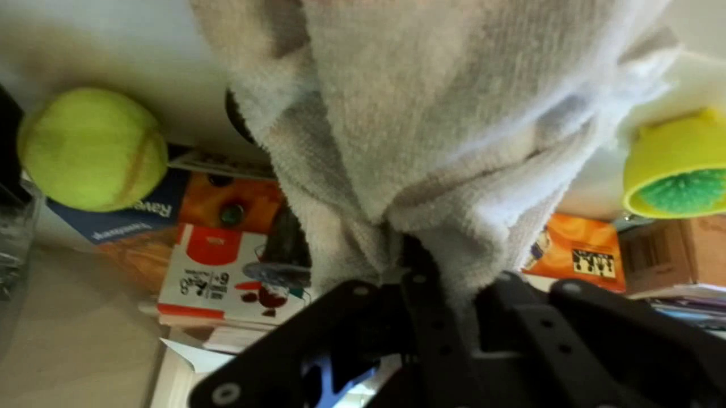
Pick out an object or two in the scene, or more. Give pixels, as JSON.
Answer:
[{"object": "towel", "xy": [442, 114]}]

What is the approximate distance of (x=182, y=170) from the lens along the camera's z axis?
253mm

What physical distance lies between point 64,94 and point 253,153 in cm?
9.9

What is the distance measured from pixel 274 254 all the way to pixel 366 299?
0.429 ft

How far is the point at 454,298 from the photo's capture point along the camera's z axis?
0.127 metres

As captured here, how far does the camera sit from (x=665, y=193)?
206mm

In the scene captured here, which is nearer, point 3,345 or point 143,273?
point 143,273

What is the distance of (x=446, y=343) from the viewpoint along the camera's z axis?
9.1cm

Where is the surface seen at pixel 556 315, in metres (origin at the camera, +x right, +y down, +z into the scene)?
(0.046, 0.027, 0.101)

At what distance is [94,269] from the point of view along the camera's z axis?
0.514 m

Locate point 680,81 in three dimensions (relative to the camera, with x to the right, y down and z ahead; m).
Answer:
(0.132, -0.052, 0.174)

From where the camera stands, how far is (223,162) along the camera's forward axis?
0.828 ft

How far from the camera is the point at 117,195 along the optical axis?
8.25 inches

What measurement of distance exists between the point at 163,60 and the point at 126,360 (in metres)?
0.440

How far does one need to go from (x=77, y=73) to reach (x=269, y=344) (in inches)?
7.63

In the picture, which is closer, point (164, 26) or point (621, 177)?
point (164, 26)

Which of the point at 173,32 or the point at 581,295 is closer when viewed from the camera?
the point at 581,295

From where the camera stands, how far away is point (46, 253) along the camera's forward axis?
1.655 ft
